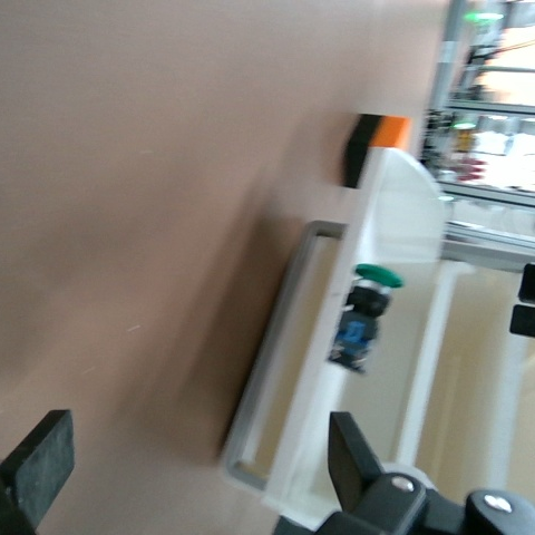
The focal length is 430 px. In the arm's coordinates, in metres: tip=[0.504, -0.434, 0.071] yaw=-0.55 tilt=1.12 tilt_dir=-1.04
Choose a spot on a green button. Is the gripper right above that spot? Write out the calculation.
Green button: at (370, 272)
Going straight down, the gripper lands at: (55, 371)
Error right in the picture ~ 0.221 m
Error up in the picture ~ -0.038 m, ignoring height (the point only appears above the landing spot because of the viewpoint)
Picture right, in the arm's axes = (cos(yaw), sin(yaw)) = (cos(-0.55), sin(-0.55)) = (0.853, -0.523)
Picture up, in the arm's axes = (-sin(yaw), cos(yaw)) = (0.523, 0.853)
Move = error right * picture right + error up * picture up = 0.221 * (0.853, -0.523) + (-0.038) * (0.523, 0.853) = (0.169, -0.148) m
New position = tip + move = (0.504, -0.434) + (0.169, -0.148) = (0.673, -0.582) m
Distance to move = sqrt(0.169**2 + (-0.148)**2) = 0.225 m
Lined up (within 0.02 m)? 0.225 >= 0.02, so no
